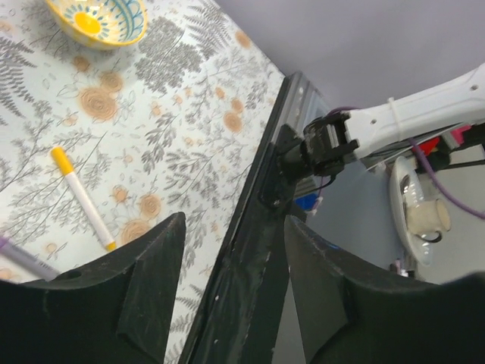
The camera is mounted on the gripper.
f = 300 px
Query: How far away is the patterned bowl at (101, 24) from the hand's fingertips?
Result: The distance from the fingertips to the patterned bowl is 15.0 in.
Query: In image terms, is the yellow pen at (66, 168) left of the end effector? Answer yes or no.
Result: Yes
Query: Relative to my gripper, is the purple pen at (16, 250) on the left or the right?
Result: Relative to the gripper, the purple pen at (16, 250) is on the left.
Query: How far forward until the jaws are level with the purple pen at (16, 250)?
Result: The along-axis distance from the fingertips to the purple pen at (16, 250) works out to 1.6 in.
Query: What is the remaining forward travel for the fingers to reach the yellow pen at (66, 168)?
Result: Along the tool axis, the yellow pen at (66, 168) sits beyond the tool tip by 5.1 in.
